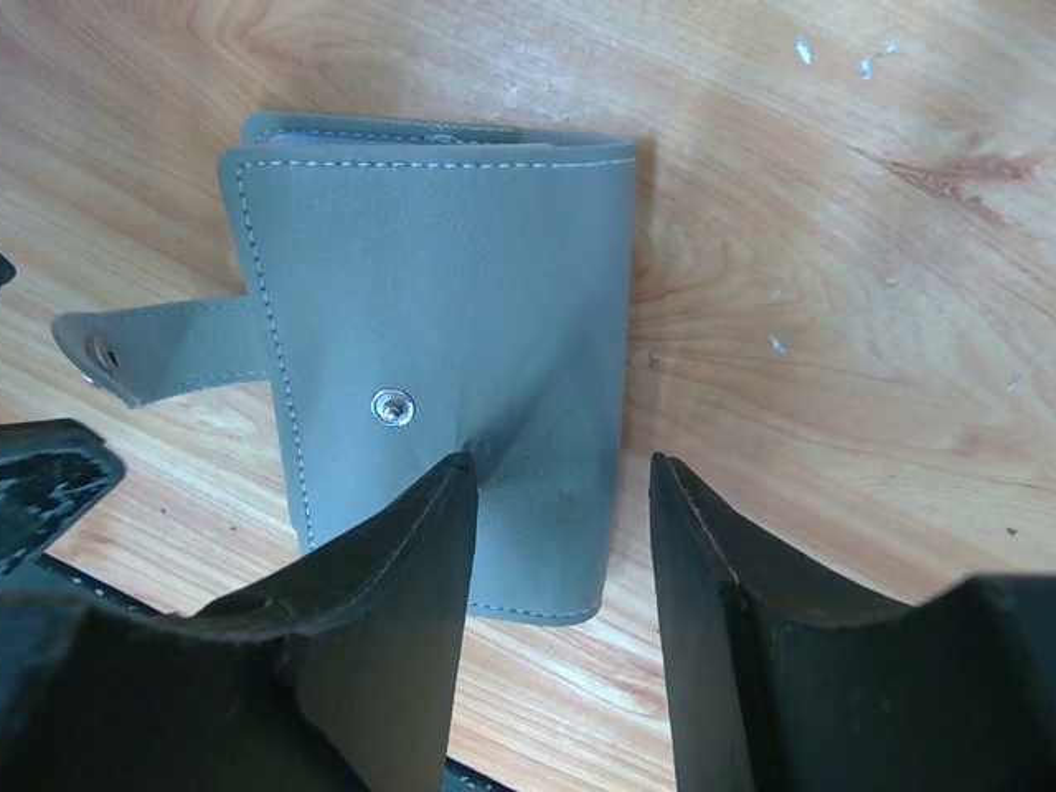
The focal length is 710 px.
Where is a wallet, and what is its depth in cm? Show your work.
Pixel: (426, 322)
Edge pixels: (55, 335), (624, 384)
Apparent size = √((624 - 55)² + (384 - 335)²) = 571 px
Physical size ≈ 11.7 cm
Depth = focal length × physical size / apparent size = 710 × 11.7 / 571 = 14.5 cm
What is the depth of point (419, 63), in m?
0.138
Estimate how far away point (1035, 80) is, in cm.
11.6
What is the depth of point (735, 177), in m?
0.133
